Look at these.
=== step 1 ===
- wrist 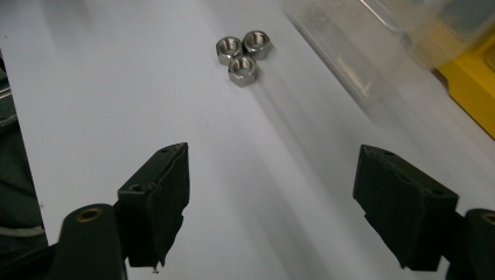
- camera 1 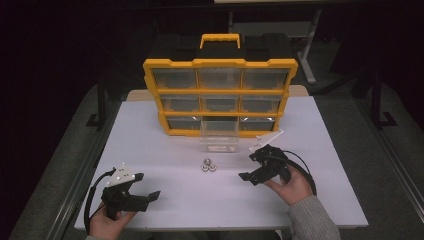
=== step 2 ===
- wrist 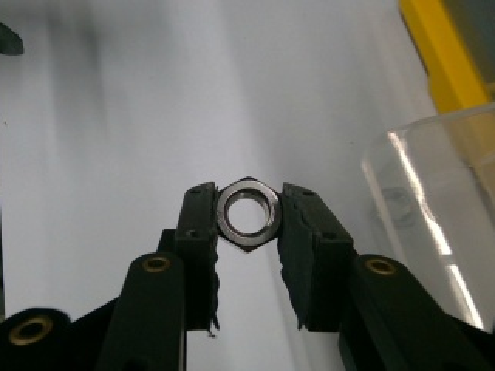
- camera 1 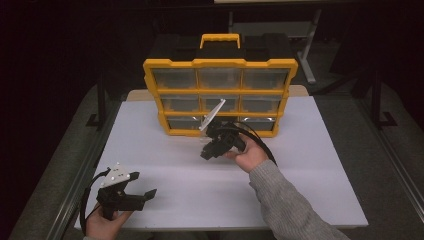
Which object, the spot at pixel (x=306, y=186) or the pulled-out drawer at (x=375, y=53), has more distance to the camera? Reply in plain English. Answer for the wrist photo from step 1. The pulled-out drawer at (x=375, y=53), by depth.
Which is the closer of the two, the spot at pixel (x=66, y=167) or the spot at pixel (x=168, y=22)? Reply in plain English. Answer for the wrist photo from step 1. The spot at pixel (x=66, y=167) sits closer.
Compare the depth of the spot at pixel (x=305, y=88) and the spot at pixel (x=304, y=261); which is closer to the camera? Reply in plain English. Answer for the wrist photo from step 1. The spot at pixel (x=304, y=261) is closer to the camera.
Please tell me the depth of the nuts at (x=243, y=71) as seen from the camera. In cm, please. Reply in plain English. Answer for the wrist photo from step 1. Approximately 21 cm.
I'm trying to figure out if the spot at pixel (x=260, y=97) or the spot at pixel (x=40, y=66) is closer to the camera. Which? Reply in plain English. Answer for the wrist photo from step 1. That would be the spot at pixel (x=260, y=97).
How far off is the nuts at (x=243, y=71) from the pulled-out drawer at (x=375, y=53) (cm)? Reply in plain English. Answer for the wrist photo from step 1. Somewhere around 11 cm.
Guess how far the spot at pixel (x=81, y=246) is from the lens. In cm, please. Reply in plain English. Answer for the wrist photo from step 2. 22 cm.
